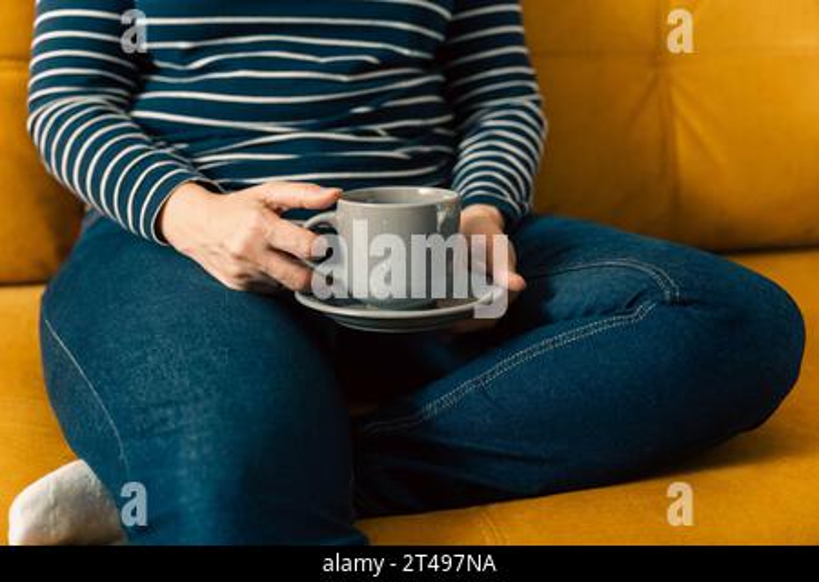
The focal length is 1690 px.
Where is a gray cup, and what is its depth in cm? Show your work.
Position in the image: (383, 240)
Endpoints: (313, 266), (459, 226)
Apparent span = √((459 − 313)² + (266 − 226)²) = 151 px
Actual span ≈ 11.6 cm
Depth = focal length × actual span / apparent span = 1690 × 11.6 / 151 = 129.8 cm
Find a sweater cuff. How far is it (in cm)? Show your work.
Position in the image: (162, 197)
Endpoints: (139, 233), (192, 170)
Apparent span = √((192 − 139)² + (233 − 170)²) = 82 px
Actual span ≈ 6.7 cm
Depth = focal length × actual span / apparent span = 1690 × 6.7 / 82 = 138.1 cm
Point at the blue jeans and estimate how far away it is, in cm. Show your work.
Position in the image: (441, 397)
Endpoints: (53, 402), (801, 353)
Apparent span = √((801 − 53)² + (402 − 353)²) = 750 px
Actual span ≈ 59.1 cm
Depth = focal length × actual span / apparent span = 1690 × 59.1 / 750 = 133.2 cm
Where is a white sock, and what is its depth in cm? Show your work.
Position in the image: (66, 511)
Endpoints: (10, 515), (115, 506)
Apparent span = √((115 − 10)² + (515 − 506)²) = 105 px
Actual span ≈ 8.0 cm
Depth = focal length × actual span / apparent span = 1690 × 8.0 / 105 = 128.8 cm
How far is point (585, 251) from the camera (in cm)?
143.9
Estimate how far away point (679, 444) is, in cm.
135.9
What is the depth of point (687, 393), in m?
1.328
